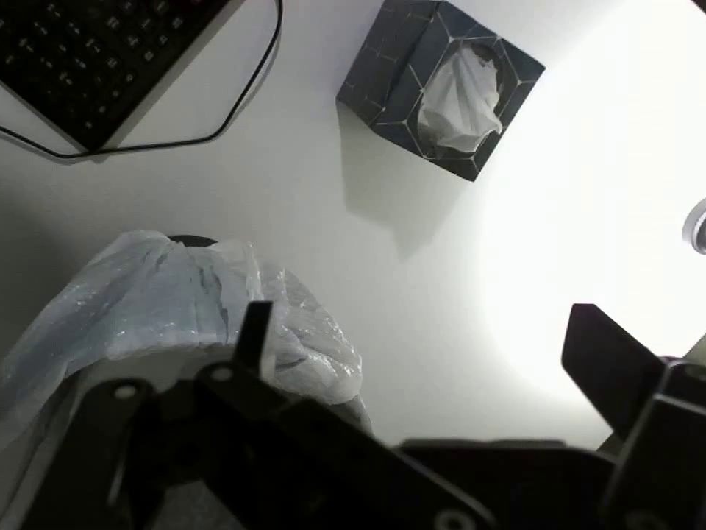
> Find the depth of the spot at pixel column 693, row 256.
Options: 139.5 cm | 80.0 cm
80.0 cm
> Work out which of the spot at pixel column 661, row 54 and the spot at pixel column 280, row 74 is closer to the camera.
Options: the spot at pixel column 661, row 54 | the spot at pixel column 280, row 74
the spot at pixel column 280, row 74
> Depth estimate for the spot at pixel column 151, row 135, please.
Options: 26.5 cm | 51.4 cm
51.4 cm
> Which has the lower depth value, the spot at pixel column 281, row 179 or the spot at pixel column 687, row 204?
Options: the spot at pixel column 281, row 179 | the spot at pixel column 687, row 204
the spot at pixel column 281, row 179
> is the spot at pixel column 529, row 352 closer than 200 cm to the camera
Options: No | Yes
Yes
